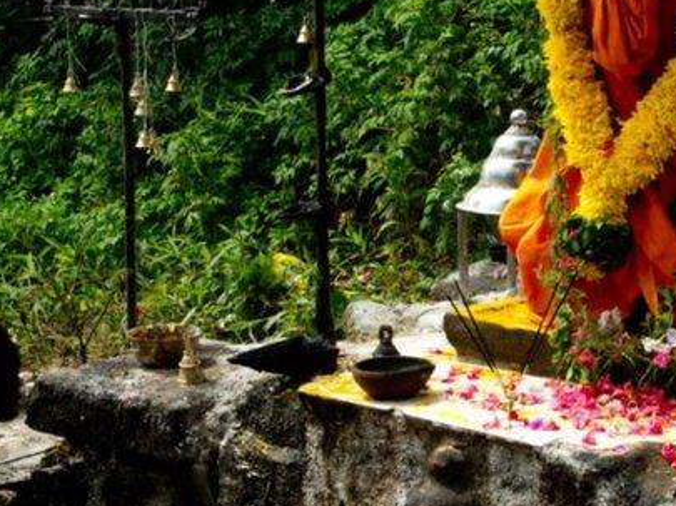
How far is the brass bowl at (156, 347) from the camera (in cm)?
591.4
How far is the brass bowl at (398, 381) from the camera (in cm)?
496.9
